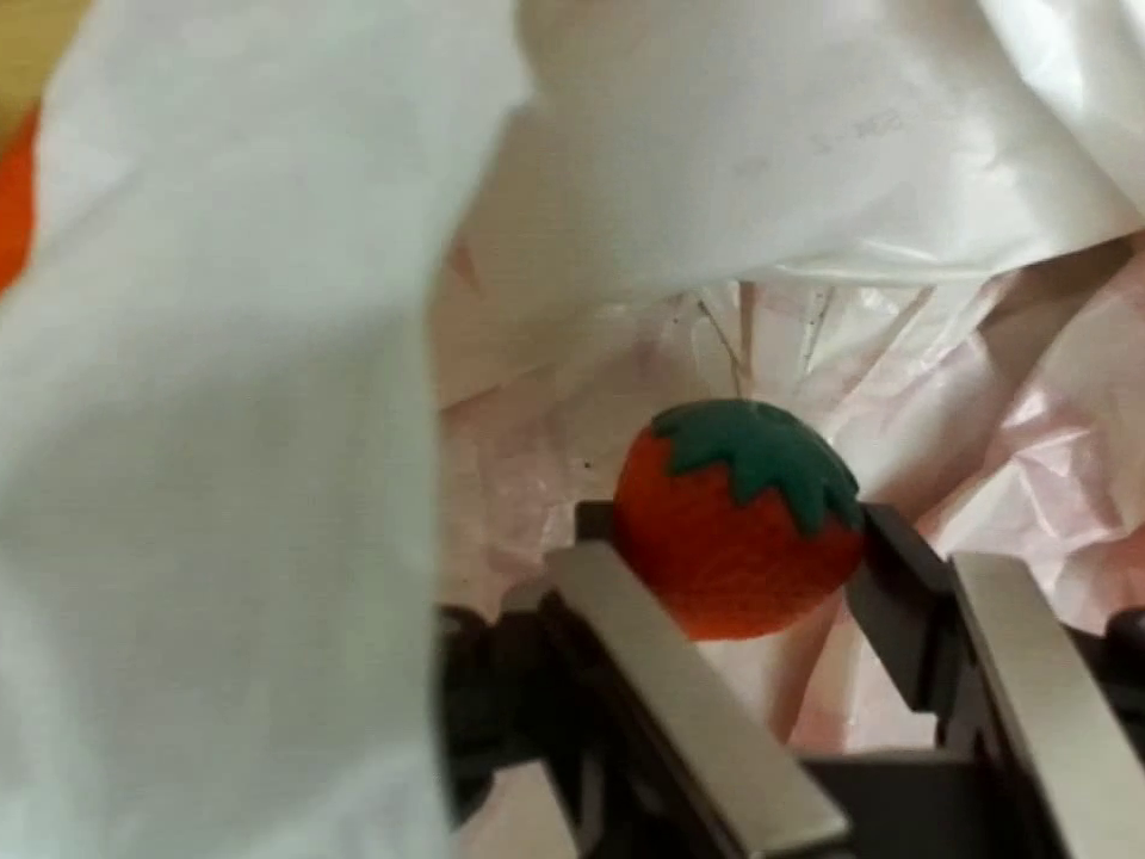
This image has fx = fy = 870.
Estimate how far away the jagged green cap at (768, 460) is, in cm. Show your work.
Actual size ≈ 3.8 cm
Opposite edges: (663, 413), (856, 501)
Size in pixels = √((856 - 663)² + (501 - 413)²) = 212 px
Depth = focal length × actual size / size in pixels = 870 × 3.8 / 212 = 15.6 cm
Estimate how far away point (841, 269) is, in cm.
17.7
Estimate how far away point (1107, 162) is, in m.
0.16
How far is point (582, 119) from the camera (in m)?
0.16
